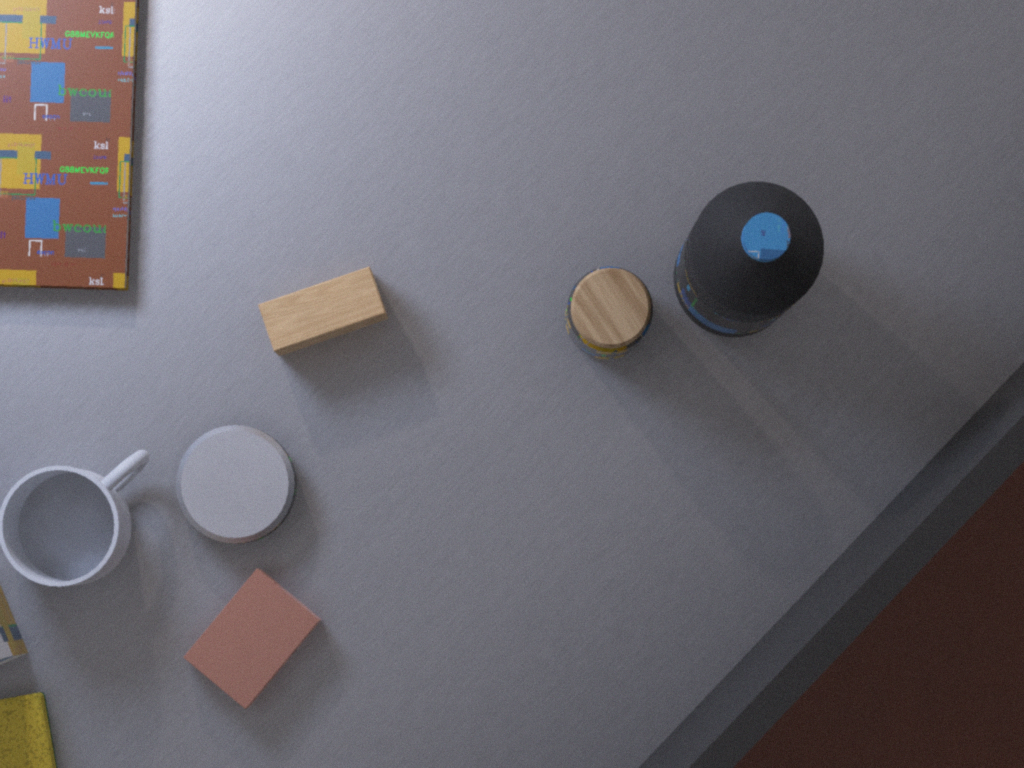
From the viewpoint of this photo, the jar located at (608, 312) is 2.3 meters away.
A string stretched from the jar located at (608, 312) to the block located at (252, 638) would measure 0.3 meters.
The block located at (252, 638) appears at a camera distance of 2.4 meters.
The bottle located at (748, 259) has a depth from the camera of 2.1 meters.
